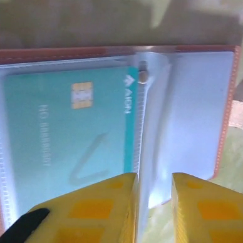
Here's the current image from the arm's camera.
**how far left right up down to get on the teal credit card near (x=57, y=124)
(Unit: centimetres) Round it. Digits only. Use signs: + is right and down.**
[-4, -1]

